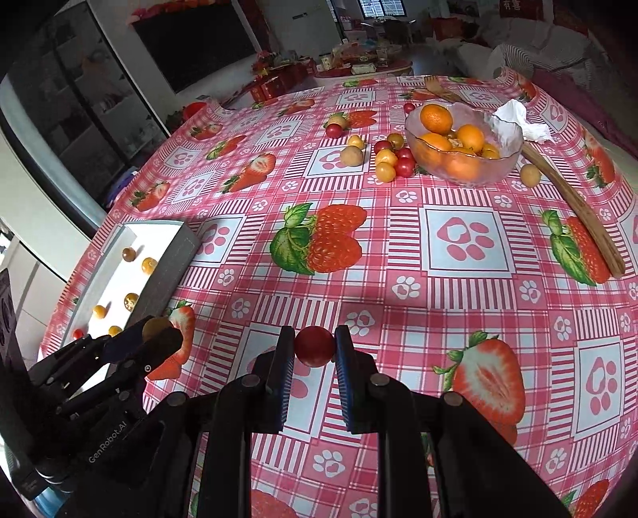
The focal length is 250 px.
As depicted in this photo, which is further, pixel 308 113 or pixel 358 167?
pixel 308 113

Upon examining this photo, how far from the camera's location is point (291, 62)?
8.399ft

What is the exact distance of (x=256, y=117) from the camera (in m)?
0.484

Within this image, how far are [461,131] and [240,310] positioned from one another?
285 millimetres

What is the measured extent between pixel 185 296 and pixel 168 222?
3.89 inches

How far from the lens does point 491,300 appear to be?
0.440 feet

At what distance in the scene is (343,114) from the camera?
0.348m

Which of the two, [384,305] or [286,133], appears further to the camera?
[286,133]

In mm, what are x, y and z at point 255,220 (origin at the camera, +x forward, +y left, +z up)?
(254, 61, 55)

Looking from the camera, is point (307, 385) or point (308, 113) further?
point (308, 113)

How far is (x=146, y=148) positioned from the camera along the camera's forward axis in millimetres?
1449

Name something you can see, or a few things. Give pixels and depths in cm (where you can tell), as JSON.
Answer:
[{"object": "glass bowl", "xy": [470, 167]}, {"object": "red cherry tomato", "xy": [314, 346], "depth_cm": 10.9}]

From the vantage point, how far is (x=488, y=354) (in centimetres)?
11.8

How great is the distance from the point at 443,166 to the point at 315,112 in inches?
12.45

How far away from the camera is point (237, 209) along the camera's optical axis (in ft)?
0.907

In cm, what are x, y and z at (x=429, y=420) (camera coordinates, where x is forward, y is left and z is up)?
(6.0, -3.6, -4.6)

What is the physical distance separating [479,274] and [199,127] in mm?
676

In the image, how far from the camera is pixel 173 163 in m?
0.453
